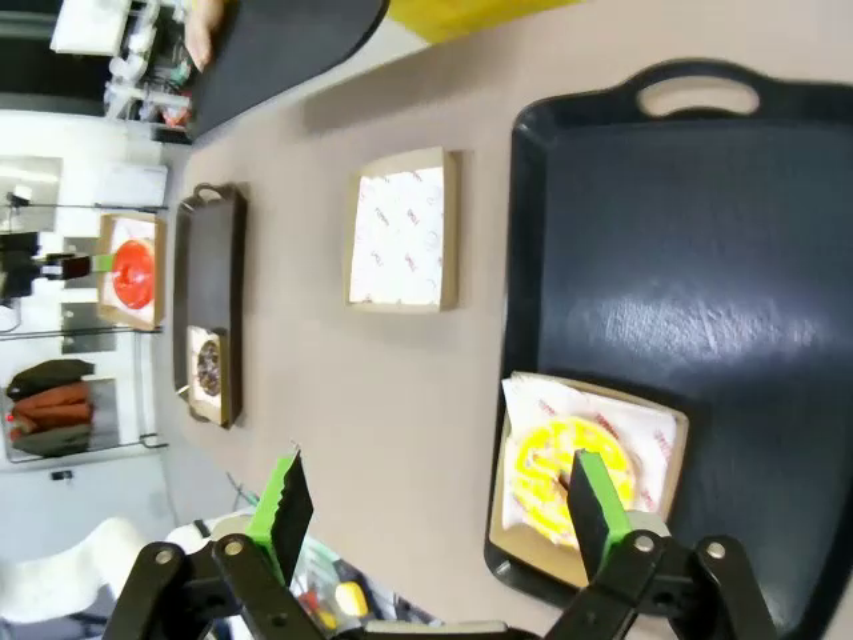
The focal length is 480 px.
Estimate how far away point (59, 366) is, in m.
2.929
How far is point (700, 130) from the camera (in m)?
0.272
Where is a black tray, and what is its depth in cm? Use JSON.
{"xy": [680, 270], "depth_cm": 29.1}
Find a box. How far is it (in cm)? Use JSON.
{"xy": [401, 263], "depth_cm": 46.8}
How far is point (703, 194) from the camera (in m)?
0.276
